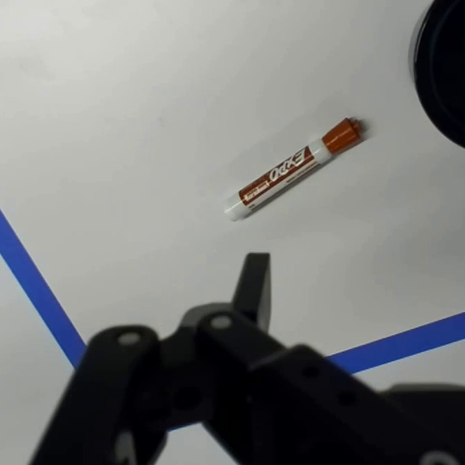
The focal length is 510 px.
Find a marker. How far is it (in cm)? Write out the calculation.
Position in the image: (294, 170)
Edge pixels: (225, 213), (362, 124)
Size in pixels = sqrt((362 - 225)^2 + (213 - 124)^2) = 163 px
Real size: about 12.6 cm
Depth = focal length * real size / size in pixels = 510 * 12.6 / 163 = 39.4 cm
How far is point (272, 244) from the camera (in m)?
0.409
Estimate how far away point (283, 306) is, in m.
0.425
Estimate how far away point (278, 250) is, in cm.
41.0
